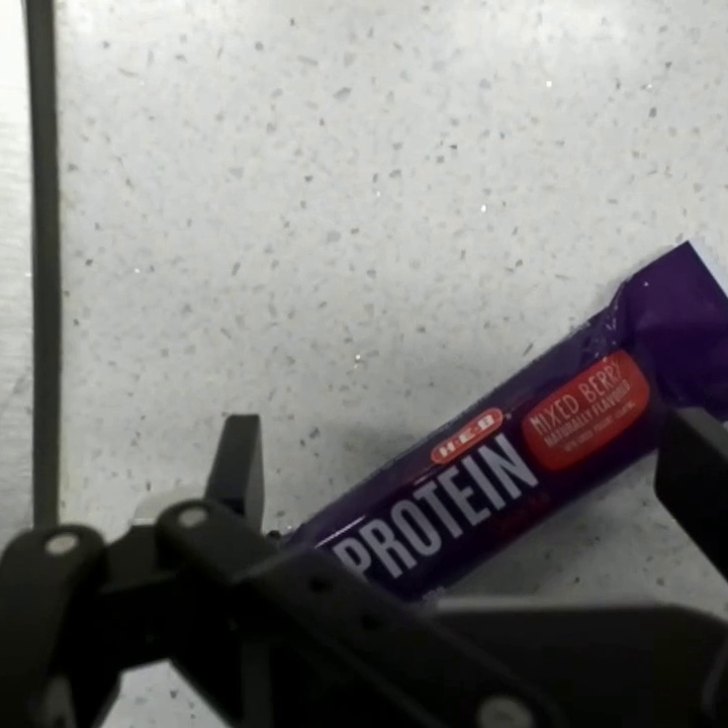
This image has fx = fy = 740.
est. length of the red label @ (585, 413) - 35 mm.
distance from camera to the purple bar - 189 mm.
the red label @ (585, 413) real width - 19 mm.
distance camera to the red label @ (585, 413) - 190 mm.
